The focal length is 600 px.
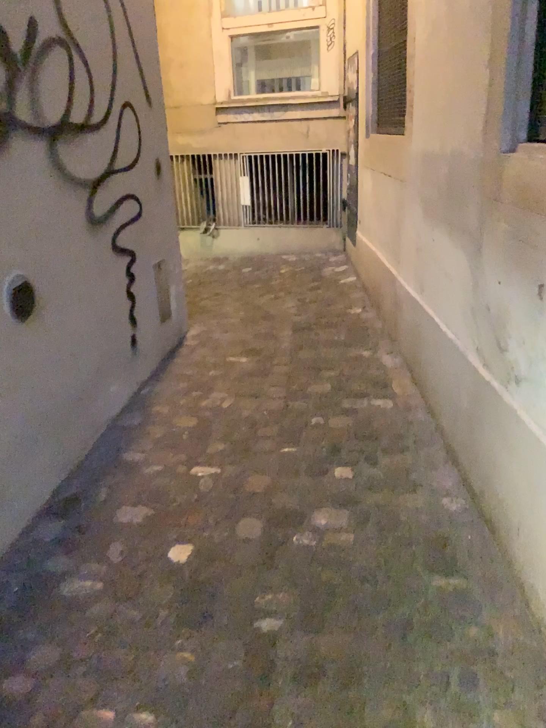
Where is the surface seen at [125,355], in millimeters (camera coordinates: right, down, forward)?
(-643, -2, 2652)

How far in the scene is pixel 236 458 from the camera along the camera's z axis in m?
2.24

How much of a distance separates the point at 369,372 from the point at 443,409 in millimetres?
564

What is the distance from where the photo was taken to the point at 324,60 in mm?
4574

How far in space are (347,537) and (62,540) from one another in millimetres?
867

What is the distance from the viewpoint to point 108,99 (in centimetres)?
244

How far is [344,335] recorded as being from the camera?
3.20 m

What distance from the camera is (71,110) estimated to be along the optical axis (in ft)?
7.04

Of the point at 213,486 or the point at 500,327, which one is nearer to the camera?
the point at 500,327

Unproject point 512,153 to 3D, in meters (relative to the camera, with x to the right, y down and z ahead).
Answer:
(0.60, -0.50, 1.51)

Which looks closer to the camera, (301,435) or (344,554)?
(344,554)

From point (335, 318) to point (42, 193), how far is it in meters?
1.89

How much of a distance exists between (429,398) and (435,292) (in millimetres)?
441

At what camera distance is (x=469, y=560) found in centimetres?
170

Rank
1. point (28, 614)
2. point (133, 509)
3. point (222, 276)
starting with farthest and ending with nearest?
point (222, 276)
point (133, 509)
point (28, 614)

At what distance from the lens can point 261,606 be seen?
1.61 m

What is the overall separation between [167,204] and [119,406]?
111cm

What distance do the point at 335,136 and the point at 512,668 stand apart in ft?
13.3

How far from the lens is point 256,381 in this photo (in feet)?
9.16

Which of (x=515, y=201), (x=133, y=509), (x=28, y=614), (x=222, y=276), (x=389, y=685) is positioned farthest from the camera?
(x=222, y=276)

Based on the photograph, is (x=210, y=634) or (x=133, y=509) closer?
(x=210, y=634)

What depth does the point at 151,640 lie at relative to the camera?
5.01 ft

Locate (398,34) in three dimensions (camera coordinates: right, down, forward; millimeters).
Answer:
(683, -1739, 3268)
